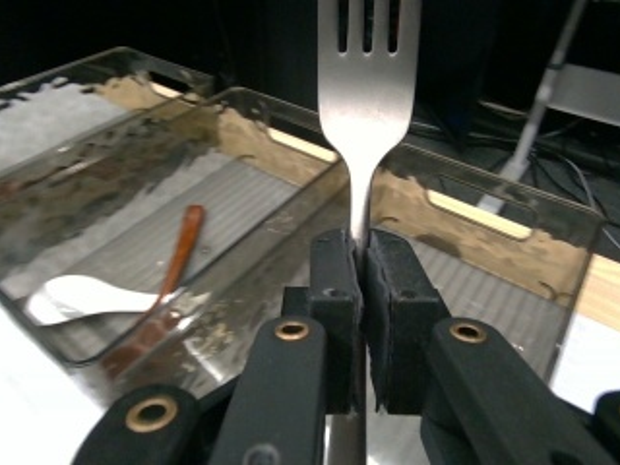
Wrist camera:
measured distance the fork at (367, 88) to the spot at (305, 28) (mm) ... 1383
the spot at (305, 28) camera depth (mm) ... 1339
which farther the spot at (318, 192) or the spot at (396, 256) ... spot at (318, 192)
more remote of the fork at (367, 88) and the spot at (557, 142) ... spot at (557, 142)
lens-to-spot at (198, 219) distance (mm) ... 365
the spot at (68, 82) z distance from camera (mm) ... 456
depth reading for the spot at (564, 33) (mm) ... 1238
